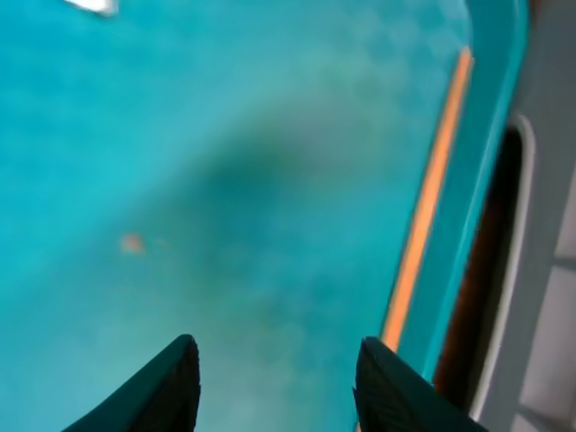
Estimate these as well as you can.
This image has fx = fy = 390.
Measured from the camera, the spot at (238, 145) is 6.5 inches away.
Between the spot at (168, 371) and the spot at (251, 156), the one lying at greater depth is the spot at (251, 156).
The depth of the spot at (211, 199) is 6.6 inches.
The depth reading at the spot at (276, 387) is 7.0 inches.
